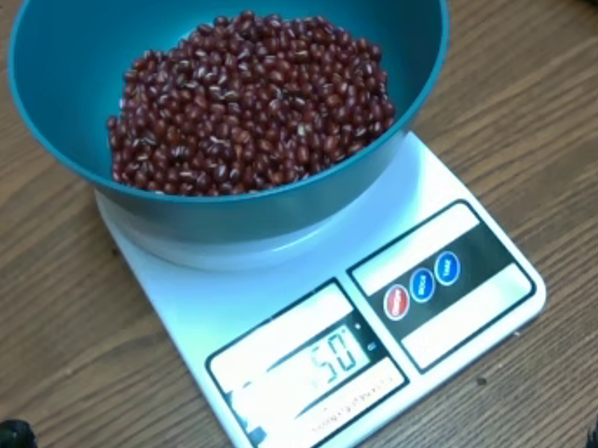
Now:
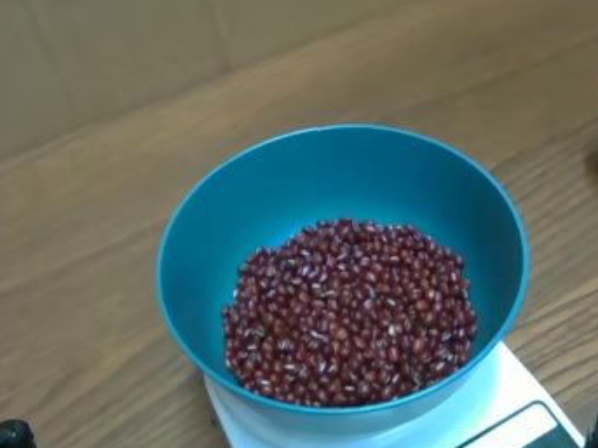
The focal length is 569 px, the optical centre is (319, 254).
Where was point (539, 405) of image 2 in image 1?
[462, 204]
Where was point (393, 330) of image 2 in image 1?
[302, 130]
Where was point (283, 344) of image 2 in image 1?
[177, 150]
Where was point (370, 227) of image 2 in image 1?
[275, 22]
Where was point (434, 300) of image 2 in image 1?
[348, 94]
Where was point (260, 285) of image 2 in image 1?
[150, 91]
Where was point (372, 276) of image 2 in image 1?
[278, 75]
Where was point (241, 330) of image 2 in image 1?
[129, 141]
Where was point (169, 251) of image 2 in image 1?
[25, 42]
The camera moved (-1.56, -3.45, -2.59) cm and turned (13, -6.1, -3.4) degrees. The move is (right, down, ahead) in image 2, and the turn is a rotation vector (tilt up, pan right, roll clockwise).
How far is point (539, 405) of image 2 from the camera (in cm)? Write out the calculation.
Same point in image 1: (462, 204)
Lens distortion: small
Without the rotation = (462, 204) rotated by (-13, 6.1, 3.4) degrees = (529, 345)
Disparity in y = 345 - 405 = -60 px
Pixels from centre = 345 - 254 = 91 px
Depth = (focal length · move down - pixels from centre · move ahead) / disparity = (569 · (-3.45) - 91 · (-2.59)) / (-60) = (-1963.05 - (-235.69)) / (-60) = -1727.36 / (-60) = 28.8 cm
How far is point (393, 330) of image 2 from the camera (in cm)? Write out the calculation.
Same point in image 1: (302, 130)
Lens distortion: small
Without the rotation = (302, 130) rotated by (-13, 6.1, 3.4) degrees = (366, 262)
Disparity in y = 262 - 330 = -68 px
Pixels from centre = 262 - 254 = 8 px
Depth = (focal length · move down - pixels from centre · move ahead) / disparity = (569 · (-3.45) - 8 · (-2.59)) / (-68) = (-1963.05 - (-20.72)) / (-68) = -1942.33 / (-68) = 28.6 cm
